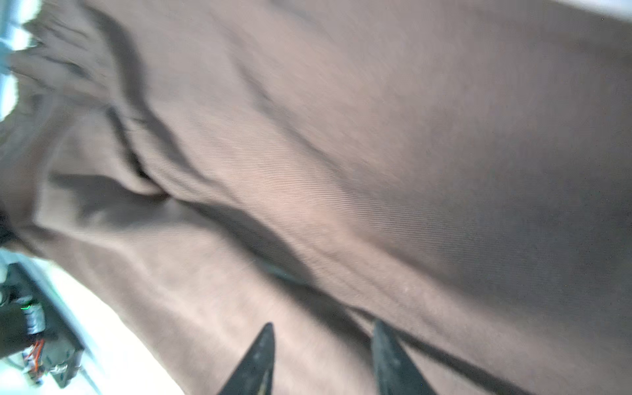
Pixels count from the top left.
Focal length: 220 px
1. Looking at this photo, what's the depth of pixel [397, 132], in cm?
About 15.7 centimetres.
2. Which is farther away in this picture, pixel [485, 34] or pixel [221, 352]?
Pixel [221, 352].
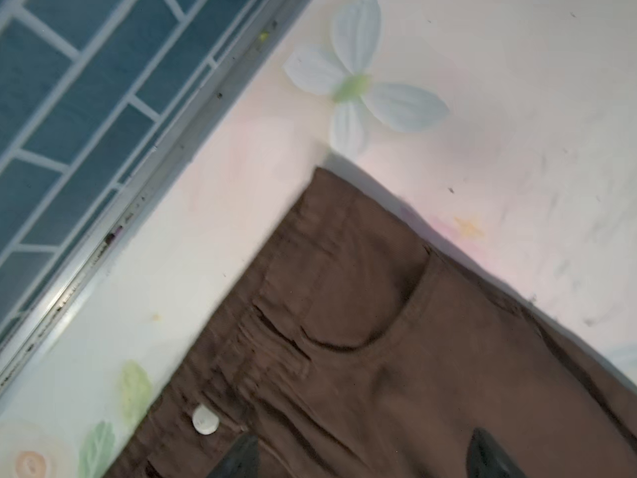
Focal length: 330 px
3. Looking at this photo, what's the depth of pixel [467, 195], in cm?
About 23.1 centimetres.
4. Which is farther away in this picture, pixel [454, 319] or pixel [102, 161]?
Pixel [102, 161].
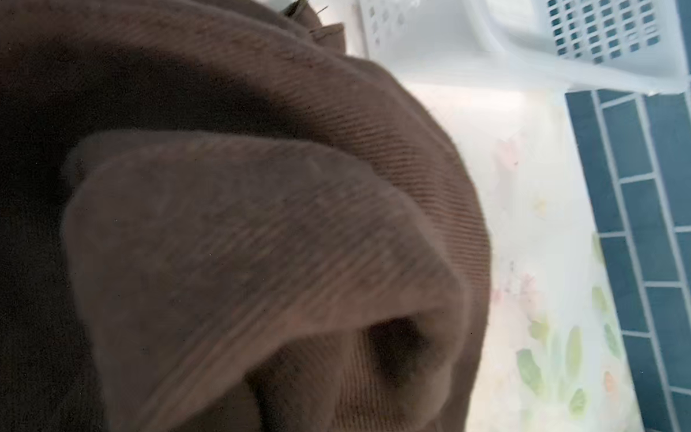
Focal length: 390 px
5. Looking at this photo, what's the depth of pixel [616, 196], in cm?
About 53.7 centimetres.
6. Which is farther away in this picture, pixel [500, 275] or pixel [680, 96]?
Pixel [680, 96].
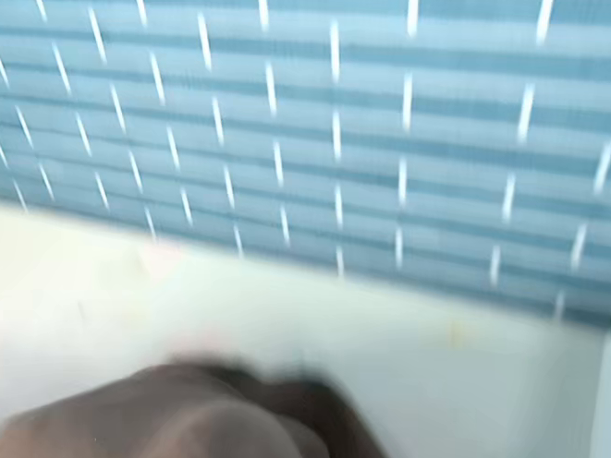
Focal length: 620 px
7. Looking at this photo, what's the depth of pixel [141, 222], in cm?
About 78.8 centimetres.
